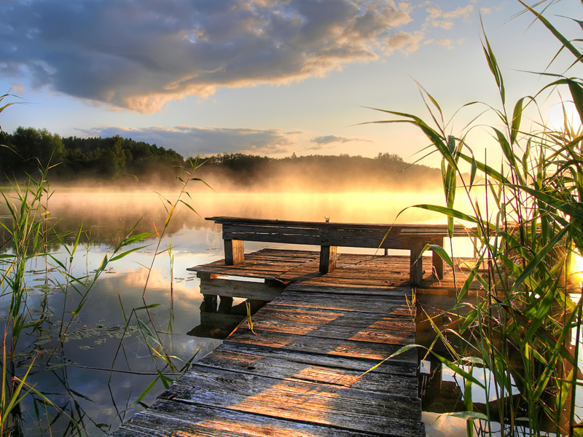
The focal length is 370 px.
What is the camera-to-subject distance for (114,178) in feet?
198

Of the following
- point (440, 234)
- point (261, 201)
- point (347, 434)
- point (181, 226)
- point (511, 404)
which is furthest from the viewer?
point (261, 201)

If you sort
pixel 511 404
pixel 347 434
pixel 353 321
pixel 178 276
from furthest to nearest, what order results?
1. pixel 178 276
2. pixel 353 321
3. pixel 347 434
4. pixel 511 404

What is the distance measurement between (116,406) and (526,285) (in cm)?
359

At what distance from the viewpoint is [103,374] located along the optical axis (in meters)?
4.14

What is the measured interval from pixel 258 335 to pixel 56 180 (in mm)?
60337

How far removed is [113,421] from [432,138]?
348 cm

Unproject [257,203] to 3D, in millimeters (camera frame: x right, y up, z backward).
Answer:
(-3440, 1532, -38262)

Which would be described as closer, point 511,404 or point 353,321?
point 511,404

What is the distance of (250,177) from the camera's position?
7903 centimetres

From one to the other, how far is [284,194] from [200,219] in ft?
181

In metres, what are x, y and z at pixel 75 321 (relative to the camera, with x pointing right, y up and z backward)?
(-3.19, -1.52, -5.63)

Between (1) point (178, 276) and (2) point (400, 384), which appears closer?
(2) point (400, 384)

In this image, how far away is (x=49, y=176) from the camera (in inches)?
1976

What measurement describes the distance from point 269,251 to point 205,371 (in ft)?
19.5

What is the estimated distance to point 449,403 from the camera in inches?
145

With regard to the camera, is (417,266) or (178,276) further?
(178,276)

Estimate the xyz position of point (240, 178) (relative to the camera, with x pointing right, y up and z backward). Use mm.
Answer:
(-10483, 8429, -77919)

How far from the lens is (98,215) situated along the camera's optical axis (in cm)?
2348

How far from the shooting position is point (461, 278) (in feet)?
17.8

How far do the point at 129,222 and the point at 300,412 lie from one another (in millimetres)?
19348

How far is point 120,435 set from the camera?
203 centimetres

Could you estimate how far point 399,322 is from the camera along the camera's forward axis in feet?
12.4
